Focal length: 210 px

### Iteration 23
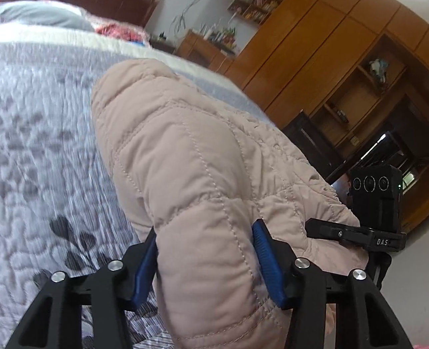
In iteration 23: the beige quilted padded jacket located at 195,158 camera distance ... 4 inches.

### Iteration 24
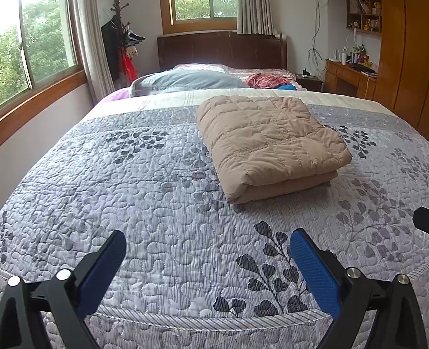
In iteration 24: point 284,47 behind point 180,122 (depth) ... 69 inches.
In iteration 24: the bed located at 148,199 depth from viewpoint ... 14 inches.
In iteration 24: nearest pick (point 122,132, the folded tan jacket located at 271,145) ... The folded tan jacket located at 271,145.
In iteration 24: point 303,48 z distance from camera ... 95 inches.
